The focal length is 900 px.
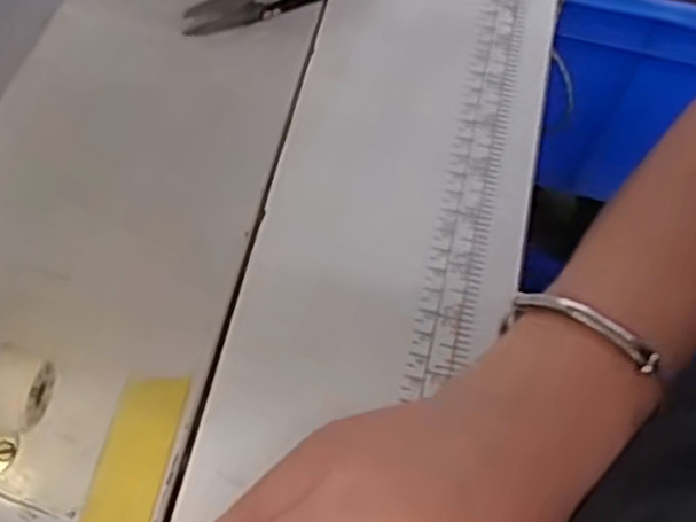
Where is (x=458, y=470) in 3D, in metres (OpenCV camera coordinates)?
(0.033, 0.063, 0.271)

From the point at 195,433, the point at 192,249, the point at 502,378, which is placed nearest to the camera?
the point at 502,378

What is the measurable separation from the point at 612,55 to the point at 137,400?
0.394m

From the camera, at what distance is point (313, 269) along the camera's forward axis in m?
0.371

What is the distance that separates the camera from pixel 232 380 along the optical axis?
1.132 feet

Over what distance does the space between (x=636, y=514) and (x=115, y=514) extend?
0.284 metres

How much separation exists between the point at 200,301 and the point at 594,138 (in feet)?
1.278

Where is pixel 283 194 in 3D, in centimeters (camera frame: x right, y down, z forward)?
(-2.7, -2.8, 38.4)

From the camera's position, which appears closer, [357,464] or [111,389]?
[357,464]

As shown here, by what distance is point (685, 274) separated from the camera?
0.322m

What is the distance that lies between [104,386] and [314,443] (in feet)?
0.339

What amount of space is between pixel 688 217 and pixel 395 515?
14.9cm

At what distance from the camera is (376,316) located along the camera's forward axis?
36.3cm

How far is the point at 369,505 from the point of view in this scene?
0.822ft

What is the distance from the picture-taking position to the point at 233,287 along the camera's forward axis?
1.187 ft

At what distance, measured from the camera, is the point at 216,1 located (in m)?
0.410

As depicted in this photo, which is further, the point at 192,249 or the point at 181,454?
the point at 192,249

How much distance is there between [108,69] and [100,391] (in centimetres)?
15.4

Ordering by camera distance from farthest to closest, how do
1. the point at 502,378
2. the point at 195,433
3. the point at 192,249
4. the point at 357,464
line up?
1. the point at 192,249
2. the point at 195,433
3. the point at 502,378
4. the point at 357,464

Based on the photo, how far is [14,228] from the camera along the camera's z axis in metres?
0.363

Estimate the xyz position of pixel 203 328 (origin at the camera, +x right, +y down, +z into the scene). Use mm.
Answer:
(-57, 27, 352)

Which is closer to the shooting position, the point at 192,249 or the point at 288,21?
the point at 192,249

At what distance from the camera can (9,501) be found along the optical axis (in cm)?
31.2
